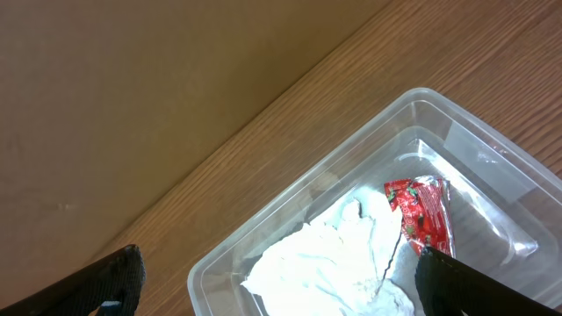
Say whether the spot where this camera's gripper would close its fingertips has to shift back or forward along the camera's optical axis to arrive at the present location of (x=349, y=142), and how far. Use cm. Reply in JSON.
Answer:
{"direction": "forward", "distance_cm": 18.5}

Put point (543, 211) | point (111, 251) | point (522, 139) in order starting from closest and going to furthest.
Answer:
point (543, 211), point (522, 139), point (111, 251)

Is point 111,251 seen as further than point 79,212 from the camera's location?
Yes

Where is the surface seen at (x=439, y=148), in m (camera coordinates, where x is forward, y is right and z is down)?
(0.324, 0.184, -0.009)

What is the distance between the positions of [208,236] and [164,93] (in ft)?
0.722

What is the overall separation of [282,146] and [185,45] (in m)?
0.193

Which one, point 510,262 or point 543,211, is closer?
point 543,211

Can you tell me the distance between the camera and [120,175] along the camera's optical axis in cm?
41.8

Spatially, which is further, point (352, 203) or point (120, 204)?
point (120, 204)

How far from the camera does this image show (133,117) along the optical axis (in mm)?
357

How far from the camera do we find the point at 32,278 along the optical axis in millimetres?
482

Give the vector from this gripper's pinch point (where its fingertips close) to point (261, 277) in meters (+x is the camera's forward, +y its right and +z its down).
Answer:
(0.261, -0.022, 0.117)

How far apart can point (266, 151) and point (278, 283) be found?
0.190 meters

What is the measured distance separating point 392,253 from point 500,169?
13.3 cm

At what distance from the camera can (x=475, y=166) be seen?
0.281m

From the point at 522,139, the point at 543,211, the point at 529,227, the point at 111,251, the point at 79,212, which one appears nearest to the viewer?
the point at 543,211

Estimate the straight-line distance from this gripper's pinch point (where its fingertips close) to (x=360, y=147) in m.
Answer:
0.232

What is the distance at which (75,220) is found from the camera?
1.437 feet

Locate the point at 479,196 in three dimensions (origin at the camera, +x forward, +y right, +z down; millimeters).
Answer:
(300, 214, 42)

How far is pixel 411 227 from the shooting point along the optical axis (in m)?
0.306

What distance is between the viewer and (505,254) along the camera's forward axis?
0.280 metres

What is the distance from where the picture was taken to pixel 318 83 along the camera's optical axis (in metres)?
0.443

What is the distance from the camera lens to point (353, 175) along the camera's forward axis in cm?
36.1

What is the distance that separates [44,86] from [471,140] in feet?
1.353

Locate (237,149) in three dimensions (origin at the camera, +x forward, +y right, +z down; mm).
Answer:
(467, -67, -11)

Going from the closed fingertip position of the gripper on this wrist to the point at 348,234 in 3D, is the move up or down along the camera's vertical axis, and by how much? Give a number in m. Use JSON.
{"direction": "down", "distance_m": 0.053}

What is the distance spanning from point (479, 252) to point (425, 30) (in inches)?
11.66
